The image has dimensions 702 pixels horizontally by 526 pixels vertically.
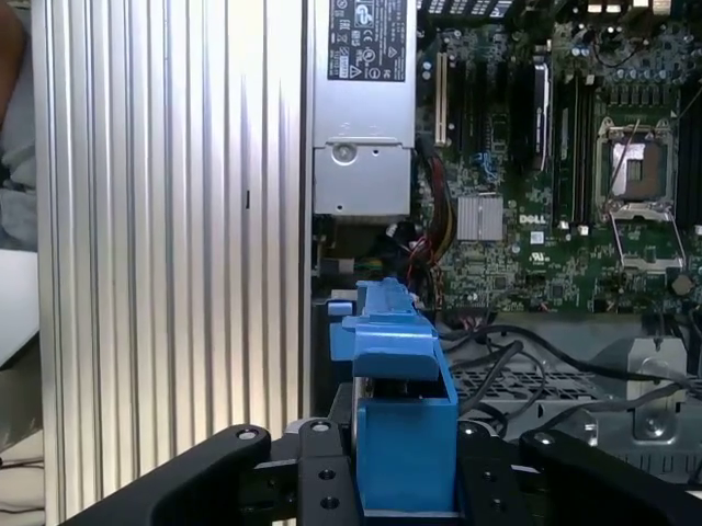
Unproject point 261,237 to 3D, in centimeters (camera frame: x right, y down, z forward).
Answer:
(-9.1, -3.2, 44.7)

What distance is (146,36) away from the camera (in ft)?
1.43

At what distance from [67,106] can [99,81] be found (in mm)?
41

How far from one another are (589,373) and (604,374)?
6.4cm

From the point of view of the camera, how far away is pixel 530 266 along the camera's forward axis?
1.396ft

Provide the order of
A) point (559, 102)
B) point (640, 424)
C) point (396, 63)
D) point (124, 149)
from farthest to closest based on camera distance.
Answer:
point (124, 149)
point (559, 102)
point (640, 424)
point (396, 63)

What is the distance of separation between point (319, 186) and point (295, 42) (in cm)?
24.3

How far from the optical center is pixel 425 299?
1.290 feet

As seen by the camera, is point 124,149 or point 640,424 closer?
point 640,424

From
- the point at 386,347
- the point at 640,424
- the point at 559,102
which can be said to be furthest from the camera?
the point at 559,102

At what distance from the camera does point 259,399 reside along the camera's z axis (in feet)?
1.48

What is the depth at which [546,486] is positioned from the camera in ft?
0.35

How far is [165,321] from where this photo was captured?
44.4 centimetres

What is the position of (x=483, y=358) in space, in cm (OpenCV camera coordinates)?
(13.2, 9.0, 43.2)

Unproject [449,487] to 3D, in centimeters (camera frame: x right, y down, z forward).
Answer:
(2.3, 5.1, 10.1)

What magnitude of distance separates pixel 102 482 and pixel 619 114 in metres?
0.64

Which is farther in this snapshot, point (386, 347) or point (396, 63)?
point (396, 63)

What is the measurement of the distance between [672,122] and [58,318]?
0.64m

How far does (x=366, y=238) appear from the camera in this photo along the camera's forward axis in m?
0.41

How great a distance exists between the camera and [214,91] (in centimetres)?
43.9

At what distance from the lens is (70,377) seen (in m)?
0.44

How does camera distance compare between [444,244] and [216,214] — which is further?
[216,214]

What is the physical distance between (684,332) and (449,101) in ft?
1.08
